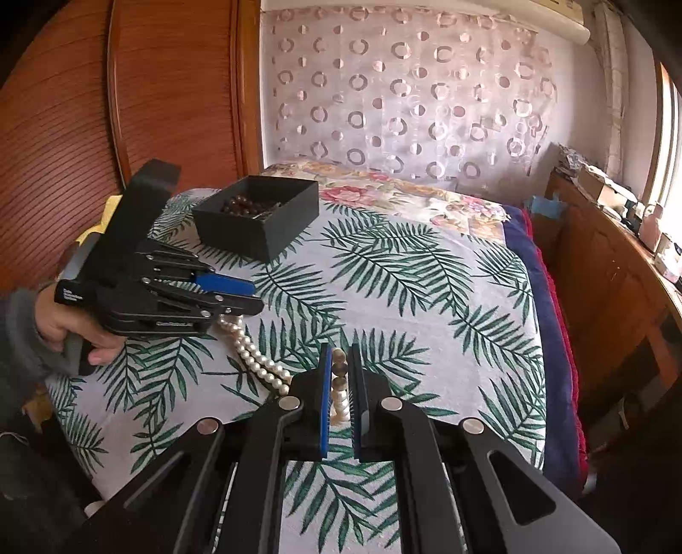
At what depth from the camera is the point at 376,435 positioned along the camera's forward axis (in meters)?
0.067

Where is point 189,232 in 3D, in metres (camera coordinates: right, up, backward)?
(-0.235, 0.087, -0.357)

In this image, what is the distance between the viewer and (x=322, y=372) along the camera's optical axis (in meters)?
0.095

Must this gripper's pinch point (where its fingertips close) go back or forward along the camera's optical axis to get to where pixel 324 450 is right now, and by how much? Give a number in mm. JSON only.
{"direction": "back", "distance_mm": 66}

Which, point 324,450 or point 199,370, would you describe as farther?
point 199,370

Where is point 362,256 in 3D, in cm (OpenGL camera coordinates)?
(2.7, 3.6, -30.5)

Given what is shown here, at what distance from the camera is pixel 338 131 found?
74.21 inches

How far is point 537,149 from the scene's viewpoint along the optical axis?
4.418 feet

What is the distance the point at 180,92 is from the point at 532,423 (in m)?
1.400

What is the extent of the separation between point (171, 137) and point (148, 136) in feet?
0.418

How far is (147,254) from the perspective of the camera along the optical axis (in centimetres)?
17.7

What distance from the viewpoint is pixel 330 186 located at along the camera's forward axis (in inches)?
49.29

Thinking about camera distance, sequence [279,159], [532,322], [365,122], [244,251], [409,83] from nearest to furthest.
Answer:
1. [532,322]
2. [244,251]
3. [409,83]
4. [365,122]
5. [279,159]

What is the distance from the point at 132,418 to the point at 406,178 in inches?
86.02

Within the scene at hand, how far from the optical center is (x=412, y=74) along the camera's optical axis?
54.79 inches

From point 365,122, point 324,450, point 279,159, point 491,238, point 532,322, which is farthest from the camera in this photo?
point 279,159

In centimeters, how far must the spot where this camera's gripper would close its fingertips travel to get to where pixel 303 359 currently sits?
8.3

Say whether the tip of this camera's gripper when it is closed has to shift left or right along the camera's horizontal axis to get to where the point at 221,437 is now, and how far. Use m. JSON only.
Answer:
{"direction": "left", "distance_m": 0.034}

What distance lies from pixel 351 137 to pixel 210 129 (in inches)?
48.02

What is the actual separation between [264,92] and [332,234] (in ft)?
7.589

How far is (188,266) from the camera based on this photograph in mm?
212

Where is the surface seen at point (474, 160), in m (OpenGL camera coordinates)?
(1.027, 0.964, -1.643)

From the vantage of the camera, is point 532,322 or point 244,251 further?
point 244,251

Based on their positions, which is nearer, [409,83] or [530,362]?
[530,362]

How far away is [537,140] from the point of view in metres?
1.302

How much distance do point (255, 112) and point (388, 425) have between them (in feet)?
8.228

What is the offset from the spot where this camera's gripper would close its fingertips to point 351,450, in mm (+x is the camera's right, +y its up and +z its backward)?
(7, -71, -20)
